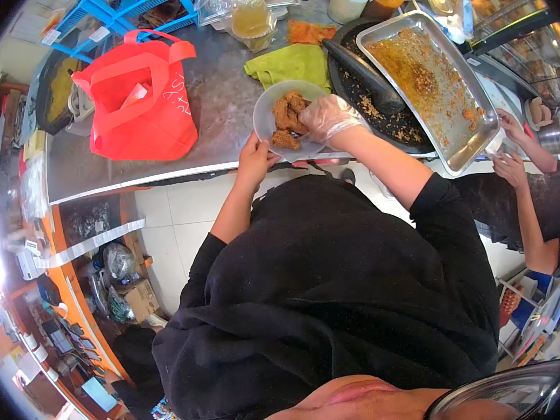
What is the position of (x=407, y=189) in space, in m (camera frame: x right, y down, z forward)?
(0.226, -0.036, 0.334)

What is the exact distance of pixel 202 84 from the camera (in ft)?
1.51

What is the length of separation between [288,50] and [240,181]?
360 millimetres

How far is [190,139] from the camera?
0.45 metres

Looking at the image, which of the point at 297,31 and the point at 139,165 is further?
the point at 139,165

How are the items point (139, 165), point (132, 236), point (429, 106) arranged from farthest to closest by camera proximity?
point (132, 236) → point (139, 165) → point (429, 106)

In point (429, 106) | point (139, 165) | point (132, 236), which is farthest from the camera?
point (132, 236)

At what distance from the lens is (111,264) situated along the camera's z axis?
3.786 feet

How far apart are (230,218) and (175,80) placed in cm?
28.2

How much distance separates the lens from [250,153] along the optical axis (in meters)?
0.40

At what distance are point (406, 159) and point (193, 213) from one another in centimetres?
123.1

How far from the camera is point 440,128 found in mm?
387

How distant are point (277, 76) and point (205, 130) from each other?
21.4cm

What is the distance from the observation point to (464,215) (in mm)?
252

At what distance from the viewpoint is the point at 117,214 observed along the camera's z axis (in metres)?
1.20

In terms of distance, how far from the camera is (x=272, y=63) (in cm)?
44.0

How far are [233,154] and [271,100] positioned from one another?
0.15 meters

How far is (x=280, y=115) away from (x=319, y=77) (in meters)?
0.14

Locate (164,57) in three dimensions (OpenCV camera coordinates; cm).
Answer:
(-17.1, -22.3, 22.4)

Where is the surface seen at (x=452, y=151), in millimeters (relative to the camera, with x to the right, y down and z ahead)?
(421, -144, 390)

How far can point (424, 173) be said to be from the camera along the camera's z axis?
13.21 inches
